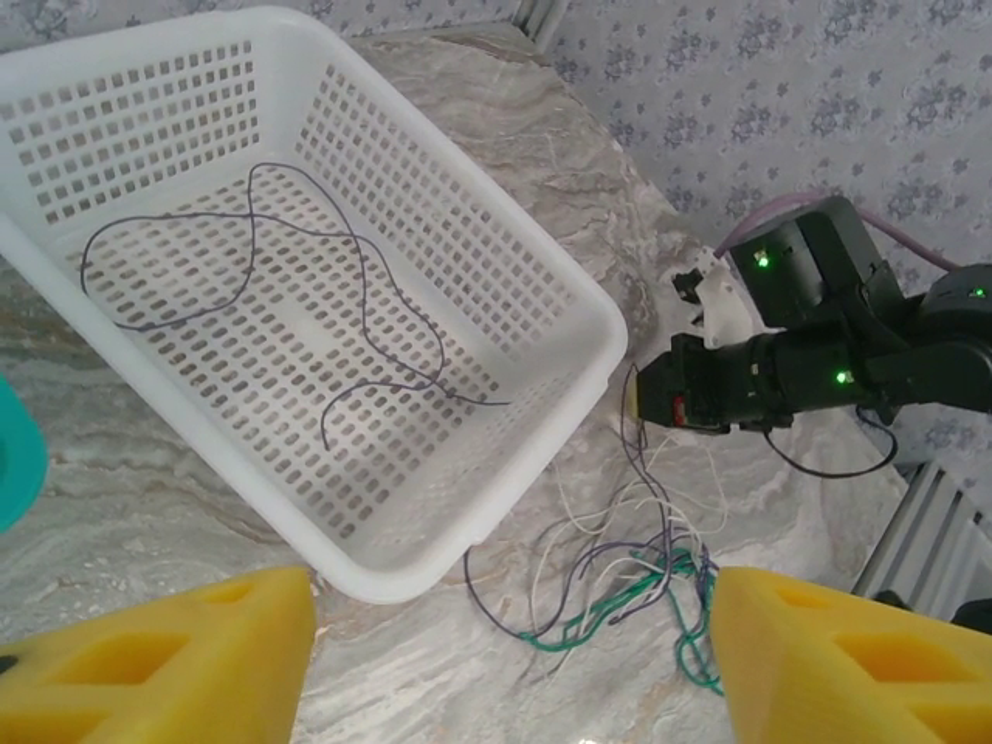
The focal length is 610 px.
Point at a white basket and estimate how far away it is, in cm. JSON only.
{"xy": [146, 120], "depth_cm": 38.6}
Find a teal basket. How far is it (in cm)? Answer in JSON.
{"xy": [22, 445], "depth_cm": 23.9}
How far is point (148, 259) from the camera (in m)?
0.400
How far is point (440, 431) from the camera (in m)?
0.434
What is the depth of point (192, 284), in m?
0.406
